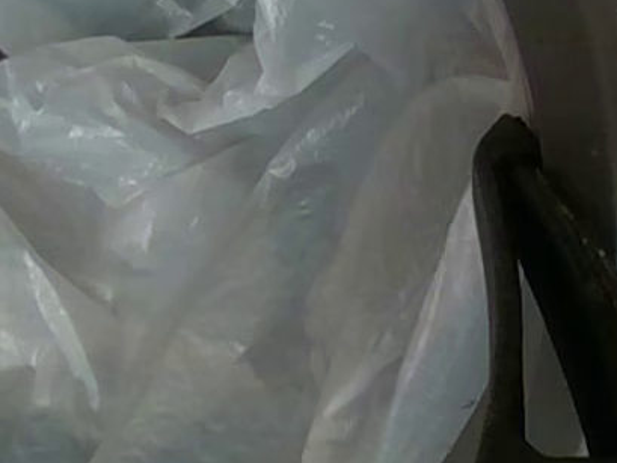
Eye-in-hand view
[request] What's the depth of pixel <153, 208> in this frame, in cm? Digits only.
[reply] 24
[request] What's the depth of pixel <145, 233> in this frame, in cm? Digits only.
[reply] 24
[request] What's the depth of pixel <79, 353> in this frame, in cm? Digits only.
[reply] 23
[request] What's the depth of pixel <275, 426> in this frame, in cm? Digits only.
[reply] 21
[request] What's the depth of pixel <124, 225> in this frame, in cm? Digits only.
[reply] 24
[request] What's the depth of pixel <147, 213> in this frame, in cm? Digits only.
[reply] 24
